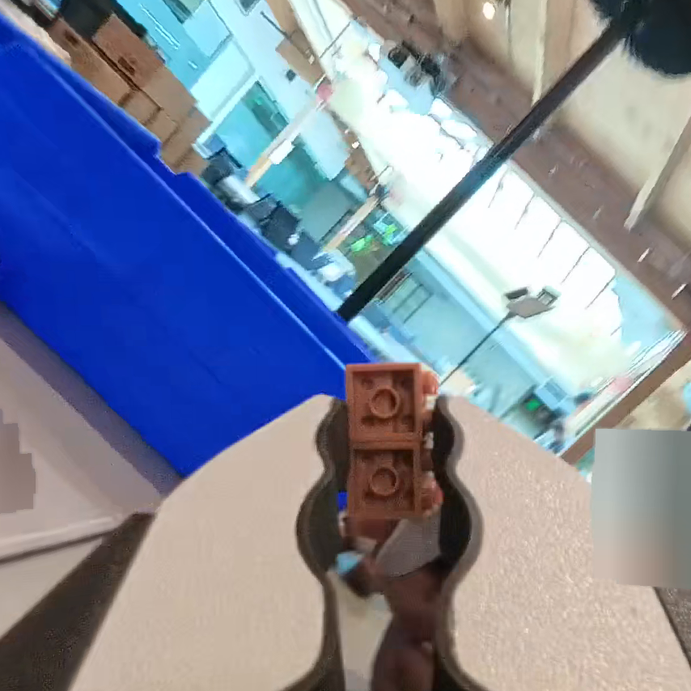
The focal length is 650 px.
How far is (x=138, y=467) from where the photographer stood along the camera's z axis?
0.313 m

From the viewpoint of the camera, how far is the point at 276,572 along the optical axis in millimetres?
81

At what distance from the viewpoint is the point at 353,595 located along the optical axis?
0.382 metres

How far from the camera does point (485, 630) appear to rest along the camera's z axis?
0.070m
